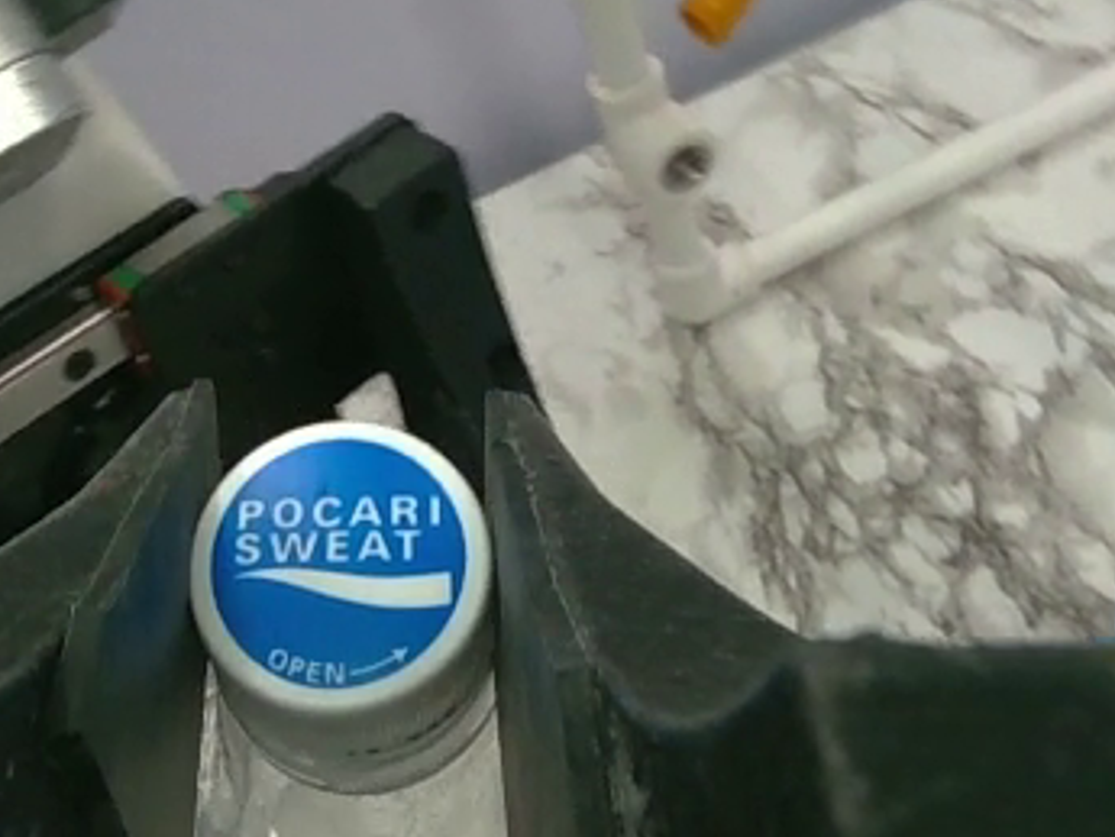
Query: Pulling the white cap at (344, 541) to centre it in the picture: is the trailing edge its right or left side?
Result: left
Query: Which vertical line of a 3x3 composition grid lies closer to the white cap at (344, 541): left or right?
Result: left
